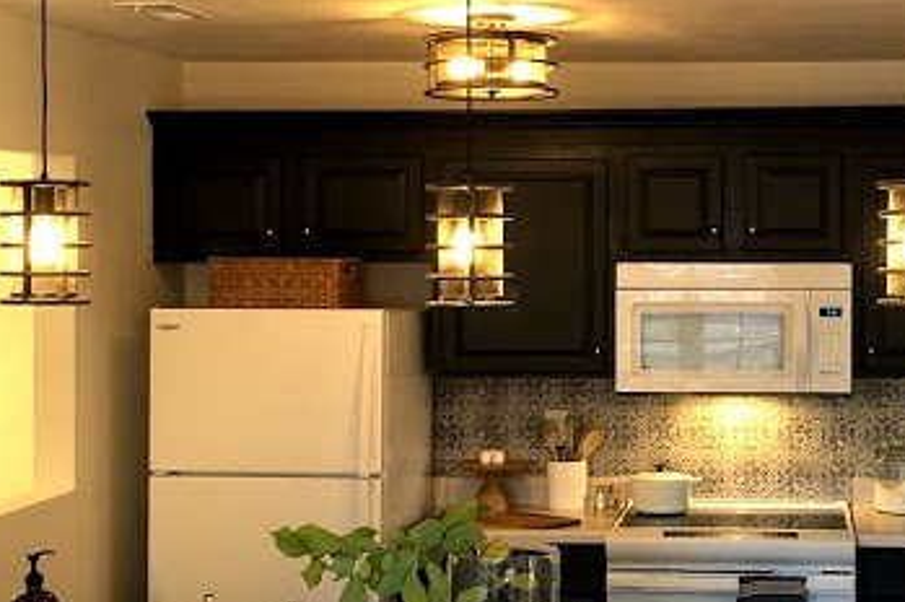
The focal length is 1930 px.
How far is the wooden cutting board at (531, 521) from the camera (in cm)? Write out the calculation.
Opposite edges: (481, 520), (581, 522)
Real size ≈ 32.2 cm
Size in the image = sqrt((581 - 481)^2 + (522 - 520)^2) = 100 px
Depth = focal length * real size / size in the image = 1930 * 32.2 / 100 = 621.5 cm
